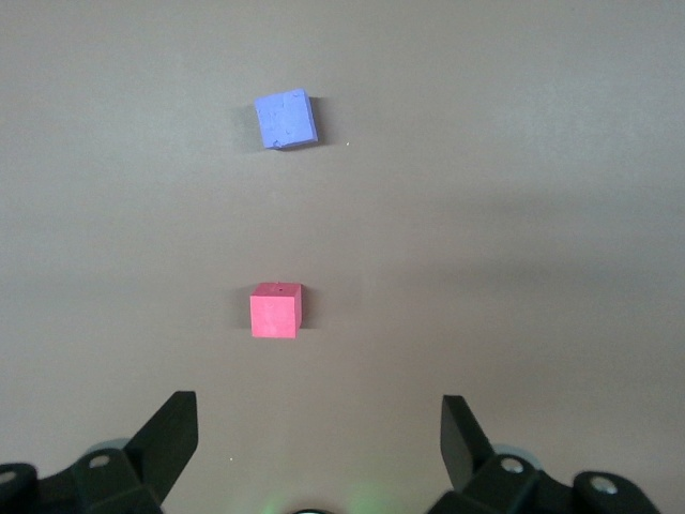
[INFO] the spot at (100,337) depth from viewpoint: 63.4 cm.
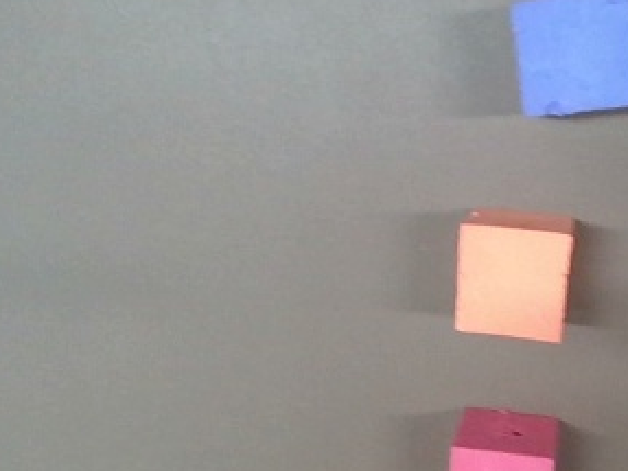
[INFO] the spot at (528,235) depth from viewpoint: 43.9 cm.
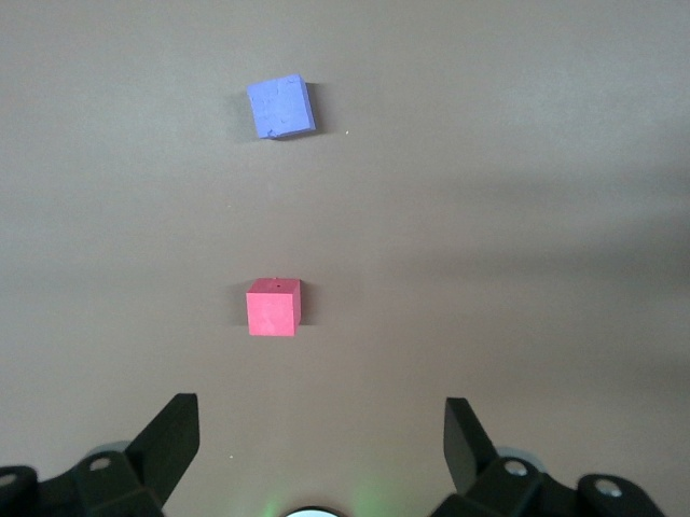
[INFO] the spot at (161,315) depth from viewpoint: 60.6 cm.
